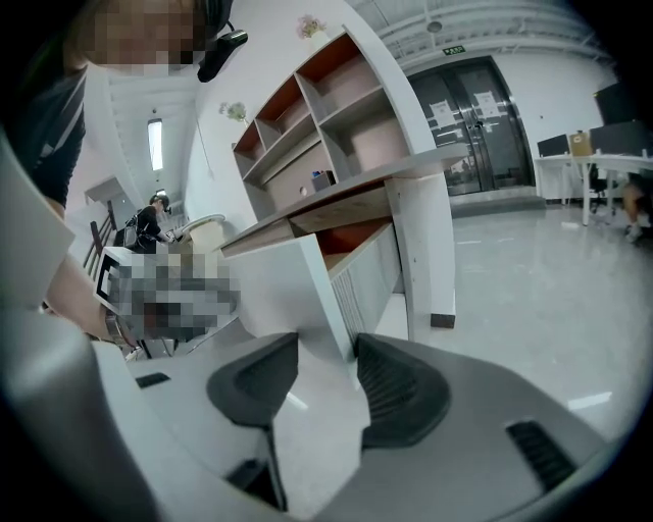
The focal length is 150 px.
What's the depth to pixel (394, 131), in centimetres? That's 27.7 cm.
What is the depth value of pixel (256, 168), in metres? Pixel (256, 168) sits about 0.490 m away.
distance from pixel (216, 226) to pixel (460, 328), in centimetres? approx 139.7 cm
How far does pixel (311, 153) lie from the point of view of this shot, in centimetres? Pixel (311, 153) sits about 42.8 cm away.
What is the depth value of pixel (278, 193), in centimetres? Around 60.1 cm.
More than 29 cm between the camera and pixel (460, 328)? yes
